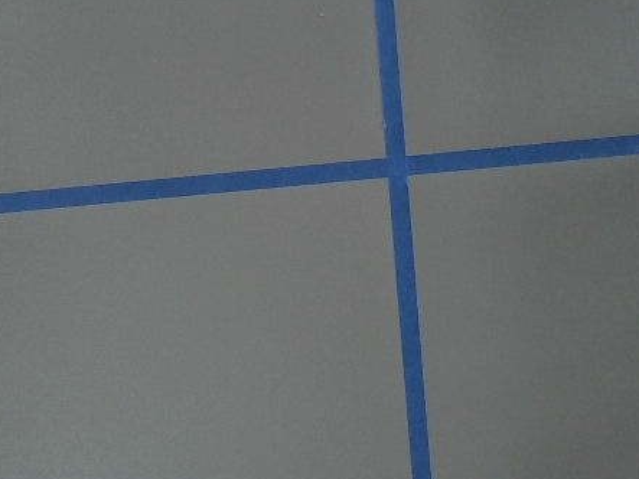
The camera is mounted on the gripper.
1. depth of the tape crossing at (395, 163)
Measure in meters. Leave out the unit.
0.336
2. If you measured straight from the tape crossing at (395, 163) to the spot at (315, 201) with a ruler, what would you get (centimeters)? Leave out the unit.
4.4
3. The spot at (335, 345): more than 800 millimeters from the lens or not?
no
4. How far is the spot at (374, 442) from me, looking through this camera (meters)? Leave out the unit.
0.348
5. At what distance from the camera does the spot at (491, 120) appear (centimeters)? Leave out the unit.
33.5
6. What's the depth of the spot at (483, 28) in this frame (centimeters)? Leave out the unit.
33.1
